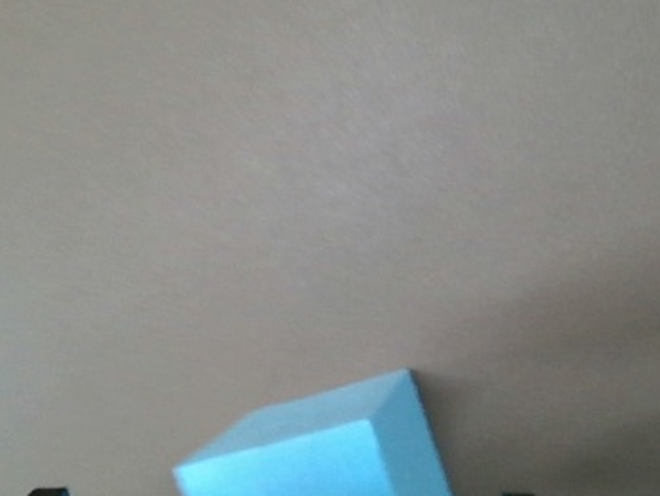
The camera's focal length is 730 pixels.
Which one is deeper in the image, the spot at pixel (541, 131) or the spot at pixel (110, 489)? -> the spot at pixel (110, 489)
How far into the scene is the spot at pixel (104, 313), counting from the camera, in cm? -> approx. 28.4 cm
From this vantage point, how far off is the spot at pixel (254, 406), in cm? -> approx. 26.8 cm
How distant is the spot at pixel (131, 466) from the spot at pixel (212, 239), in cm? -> approx. 9.5 cm
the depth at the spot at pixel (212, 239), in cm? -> approx. 26.9 cm
